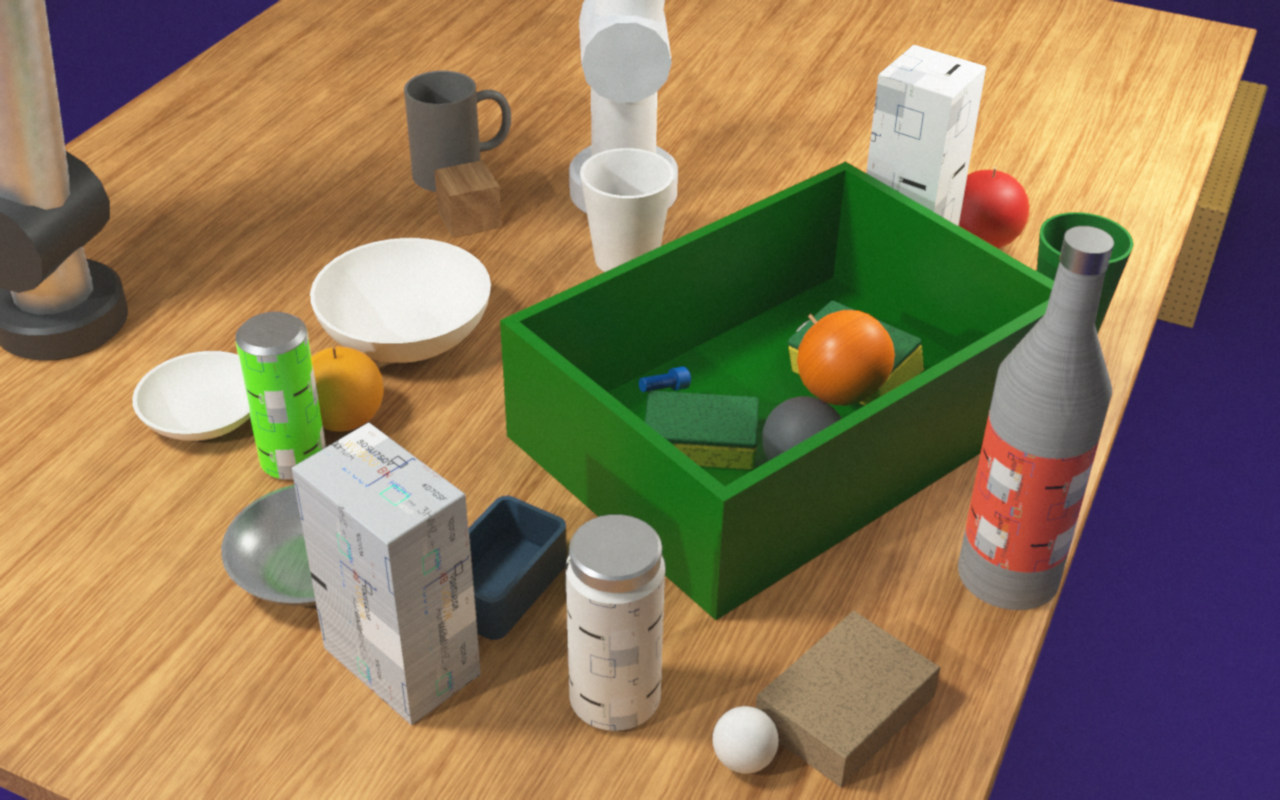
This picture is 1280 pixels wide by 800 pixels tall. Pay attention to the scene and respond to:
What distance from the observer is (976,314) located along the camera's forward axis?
1.309m

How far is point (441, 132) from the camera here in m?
1.506

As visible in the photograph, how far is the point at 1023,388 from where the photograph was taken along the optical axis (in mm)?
1012

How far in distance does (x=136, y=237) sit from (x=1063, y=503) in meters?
0.916

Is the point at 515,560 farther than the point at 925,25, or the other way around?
the point at 925,25

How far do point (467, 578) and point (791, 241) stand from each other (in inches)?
20.06

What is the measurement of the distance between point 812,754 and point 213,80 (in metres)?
1.101

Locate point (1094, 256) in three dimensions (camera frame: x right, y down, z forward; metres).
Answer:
(0.282, -0.089, 0.951)

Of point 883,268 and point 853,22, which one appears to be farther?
point 853,22

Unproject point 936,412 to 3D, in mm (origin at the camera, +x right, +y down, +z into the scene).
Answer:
(226, 10, 1170)

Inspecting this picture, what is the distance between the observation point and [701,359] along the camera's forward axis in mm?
1342

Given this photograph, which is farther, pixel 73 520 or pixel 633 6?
pixel 633 6

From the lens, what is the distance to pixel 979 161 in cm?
160.9

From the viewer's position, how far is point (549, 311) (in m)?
1.205

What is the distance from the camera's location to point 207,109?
65.83 inches

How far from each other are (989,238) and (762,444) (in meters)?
0.352

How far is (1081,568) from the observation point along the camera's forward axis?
214.8 centimetres
